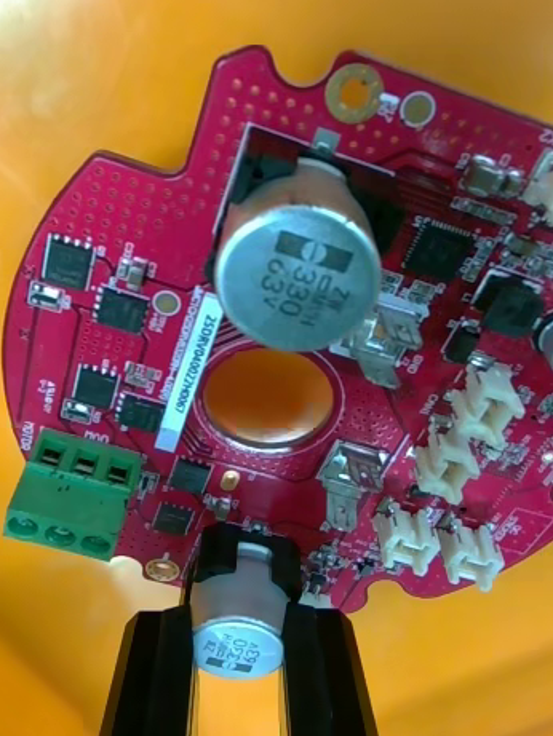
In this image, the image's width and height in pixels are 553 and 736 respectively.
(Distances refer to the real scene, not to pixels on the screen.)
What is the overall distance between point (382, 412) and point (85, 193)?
0.059m

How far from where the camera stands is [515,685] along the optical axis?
0.191 metres

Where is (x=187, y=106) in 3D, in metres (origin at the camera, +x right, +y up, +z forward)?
(-0.014, 0.041, 0.096)

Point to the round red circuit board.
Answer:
[310, 336]

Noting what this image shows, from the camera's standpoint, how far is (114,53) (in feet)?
0.297

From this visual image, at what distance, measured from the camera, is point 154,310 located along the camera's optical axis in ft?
0.314

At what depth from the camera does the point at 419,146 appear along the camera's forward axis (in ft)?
0.274

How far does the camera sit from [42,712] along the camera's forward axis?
0.155 m

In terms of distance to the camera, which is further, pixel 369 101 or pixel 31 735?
pixel 31 735

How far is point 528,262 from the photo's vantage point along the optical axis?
3.67 inches

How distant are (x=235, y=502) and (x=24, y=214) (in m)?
0.063

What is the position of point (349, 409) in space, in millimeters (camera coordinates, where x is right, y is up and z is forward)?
(12, -7, 107)

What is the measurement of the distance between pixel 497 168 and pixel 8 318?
2.96 inches

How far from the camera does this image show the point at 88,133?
0.314ft

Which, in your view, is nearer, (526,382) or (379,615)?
(526,382)

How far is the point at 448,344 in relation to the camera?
10.0cm

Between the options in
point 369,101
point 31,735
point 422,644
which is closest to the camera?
point 369,101
